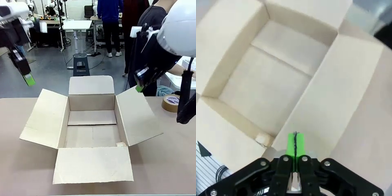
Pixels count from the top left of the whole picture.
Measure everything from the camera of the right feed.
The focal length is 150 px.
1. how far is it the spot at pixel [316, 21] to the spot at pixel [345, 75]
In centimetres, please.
17.2
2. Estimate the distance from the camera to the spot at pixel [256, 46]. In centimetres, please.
46.8
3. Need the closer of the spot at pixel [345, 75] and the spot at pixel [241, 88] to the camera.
spot at pixel [345, 75]
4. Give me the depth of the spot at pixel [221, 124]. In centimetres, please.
34.2
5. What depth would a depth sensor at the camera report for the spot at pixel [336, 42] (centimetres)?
35.1
